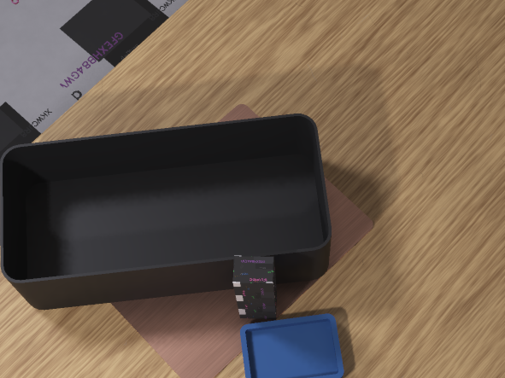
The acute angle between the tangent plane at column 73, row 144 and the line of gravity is 2 deg.
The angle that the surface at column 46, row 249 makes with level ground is 0 deg.
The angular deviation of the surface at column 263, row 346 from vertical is 90 deg.
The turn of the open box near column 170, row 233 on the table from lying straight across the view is 6 deg.
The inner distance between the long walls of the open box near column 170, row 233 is 15.2 cm.
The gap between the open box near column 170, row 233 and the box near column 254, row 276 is 0.6 cm.
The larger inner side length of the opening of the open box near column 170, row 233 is 33.7 cm.
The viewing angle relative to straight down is 23 deg.
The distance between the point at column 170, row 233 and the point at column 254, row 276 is 18.9 cm.
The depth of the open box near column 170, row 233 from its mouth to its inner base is 9.7 cm.
